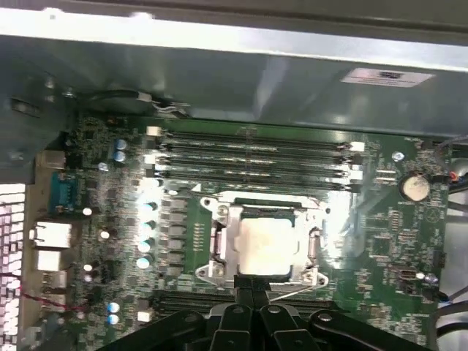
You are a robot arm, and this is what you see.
> Grasp planning: width of the cpu? Answer in a sentence.
I'd say 4.7 cm.
> How far away does the green motherboard sit from the point where this was shot? Tell me briefly.
23.0 cm or so.
> what is distance of the cpu to the camera
Answer in a sentence.
It's about 22.0 cm away.
